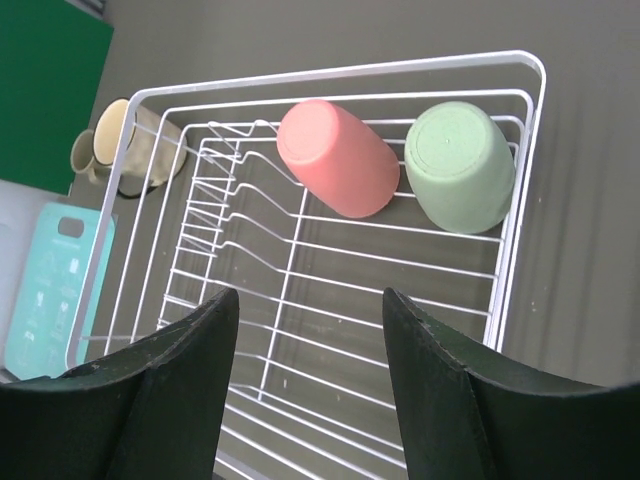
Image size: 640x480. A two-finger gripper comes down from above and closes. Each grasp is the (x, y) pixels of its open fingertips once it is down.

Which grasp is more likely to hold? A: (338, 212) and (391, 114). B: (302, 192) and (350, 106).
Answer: B

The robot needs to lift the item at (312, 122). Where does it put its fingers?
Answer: [[298, 197], [365, 107]]

